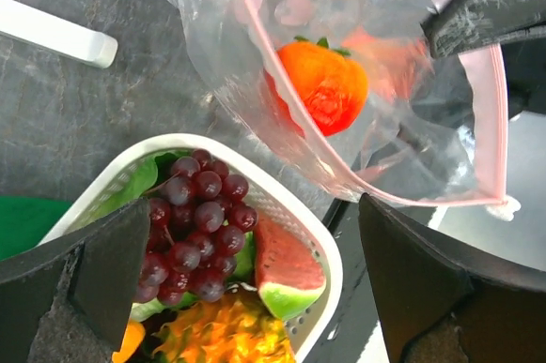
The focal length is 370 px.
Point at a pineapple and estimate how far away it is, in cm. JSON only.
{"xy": [227, 340], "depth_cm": 26.5}
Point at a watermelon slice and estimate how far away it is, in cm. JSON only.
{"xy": [290, 278], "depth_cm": 27.5}
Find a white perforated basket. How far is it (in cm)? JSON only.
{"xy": [269, 196], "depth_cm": 32.9}
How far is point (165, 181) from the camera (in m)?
0.27
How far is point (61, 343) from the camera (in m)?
0.08
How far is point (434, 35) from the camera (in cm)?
13.6
